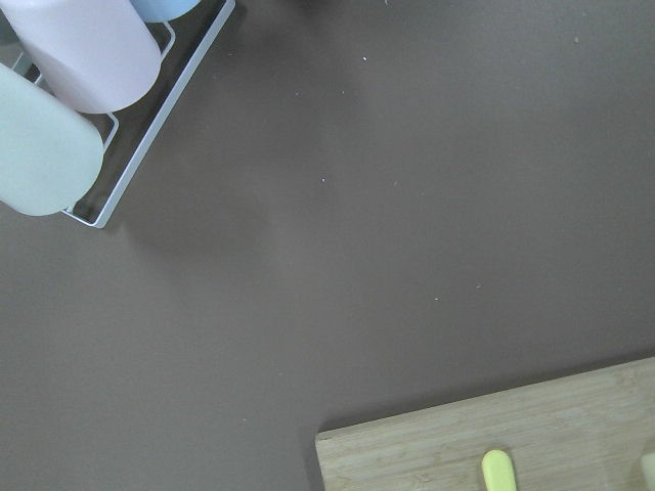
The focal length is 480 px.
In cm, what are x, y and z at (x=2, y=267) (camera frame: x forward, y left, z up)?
(41.3, 28.3, -1.7)

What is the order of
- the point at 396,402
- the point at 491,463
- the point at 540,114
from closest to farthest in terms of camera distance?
1. the point at 491,463
2. the point at 396,402
3. the point at 540,114

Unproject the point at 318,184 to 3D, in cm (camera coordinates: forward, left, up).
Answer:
(41.3, 0.8, 5.5)

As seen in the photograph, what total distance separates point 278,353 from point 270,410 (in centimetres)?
4.7

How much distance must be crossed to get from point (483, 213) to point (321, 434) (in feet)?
0.749

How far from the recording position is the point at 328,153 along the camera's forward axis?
416mm

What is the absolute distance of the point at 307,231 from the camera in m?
0.409

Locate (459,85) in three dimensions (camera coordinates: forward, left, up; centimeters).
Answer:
(42.0, -11.6, 14.4)

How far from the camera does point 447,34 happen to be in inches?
16.76

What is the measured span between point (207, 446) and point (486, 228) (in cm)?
29.5

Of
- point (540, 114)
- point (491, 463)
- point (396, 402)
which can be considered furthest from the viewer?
point (540, 114)

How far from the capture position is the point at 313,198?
1.352 feet

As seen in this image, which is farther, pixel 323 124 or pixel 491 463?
pixel 323 124

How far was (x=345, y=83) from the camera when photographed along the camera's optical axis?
0.423 meters

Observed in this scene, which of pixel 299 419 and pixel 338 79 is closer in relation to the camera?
pixel 299 419

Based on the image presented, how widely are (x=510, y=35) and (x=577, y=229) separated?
182mm

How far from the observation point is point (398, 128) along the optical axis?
417 mm

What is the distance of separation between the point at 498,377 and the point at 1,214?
450 millimetres

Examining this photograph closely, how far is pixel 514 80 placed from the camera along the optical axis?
41.9 cm

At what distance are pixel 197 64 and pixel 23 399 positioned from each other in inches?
12.79

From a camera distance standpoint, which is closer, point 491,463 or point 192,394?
point 491,463

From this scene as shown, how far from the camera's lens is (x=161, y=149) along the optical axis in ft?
1.380

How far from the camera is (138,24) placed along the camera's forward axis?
308 millimetres
